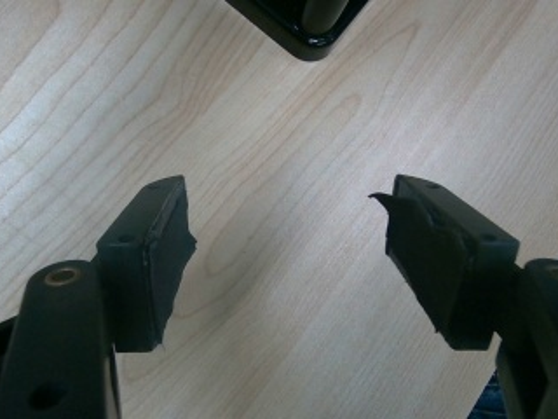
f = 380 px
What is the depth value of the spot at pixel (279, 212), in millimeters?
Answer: 164
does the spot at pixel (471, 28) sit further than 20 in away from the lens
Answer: No
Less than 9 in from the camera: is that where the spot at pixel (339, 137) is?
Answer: Yes
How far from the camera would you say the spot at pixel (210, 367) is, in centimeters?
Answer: 15.2
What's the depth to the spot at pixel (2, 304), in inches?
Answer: 5.5
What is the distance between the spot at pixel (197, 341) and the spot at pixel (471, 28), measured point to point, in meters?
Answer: 0.197
